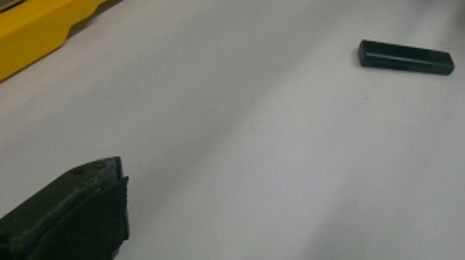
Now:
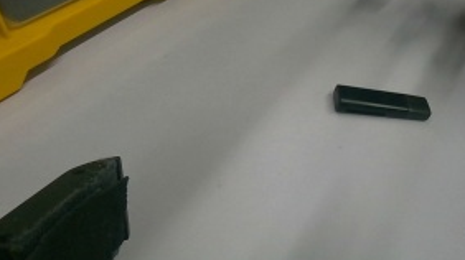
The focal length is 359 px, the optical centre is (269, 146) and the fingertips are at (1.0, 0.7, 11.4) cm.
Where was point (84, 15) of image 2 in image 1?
out of view
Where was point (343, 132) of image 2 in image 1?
[368, 87]
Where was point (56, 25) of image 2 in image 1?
out of view
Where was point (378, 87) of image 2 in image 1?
[402, 42]
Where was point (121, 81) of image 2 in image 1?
[156, 37]
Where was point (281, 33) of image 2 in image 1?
out of view
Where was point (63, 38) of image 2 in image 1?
out of view
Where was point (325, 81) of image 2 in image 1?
[349, 38]
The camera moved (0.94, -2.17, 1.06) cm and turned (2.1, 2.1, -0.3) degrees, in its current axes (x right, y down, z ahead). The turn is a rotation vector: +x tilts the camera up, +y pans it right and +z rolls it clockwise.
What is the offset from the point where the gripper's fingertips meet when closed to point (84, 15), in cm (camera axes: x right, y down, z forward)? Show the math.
In image 1: out of view, so can't triangulate
Estimated depth ≈ 21.8 cm
Right of the camera ≈ -11.3 cm
Down from the camera ≈ -8.1 cm
From the fingertips = (right, down, depth) − fingertips = (-11.3, -8.1, 21.8) − (1.0, 0.7, 11.4) = (-12.3, -8.8, 10.4) cm
If I closed now, would that point be between the fingertips? no
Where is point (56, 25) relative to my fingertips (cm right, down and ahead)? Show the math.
In image 1: out of view, so can't triangulate
Estimated depth ≈ 20.3 cm
Right of the camera = (x − centre x) × depth / focal length = (56 − 269) × 20.3 / 359 = -12.0 cm
Down from the camera = (y − centre y) × depth / focal length = (25 − 146) × 20.3 / 359 = -6.8 cm
From the fingertips = (right, down, depth) − fingertips = (-12.0, -6.8, 20.3) − (1.0, 0.7, 11.4) = (-13.0, -7.5, 8.9) cm
If I closed now, would that point be between the fingertips? no
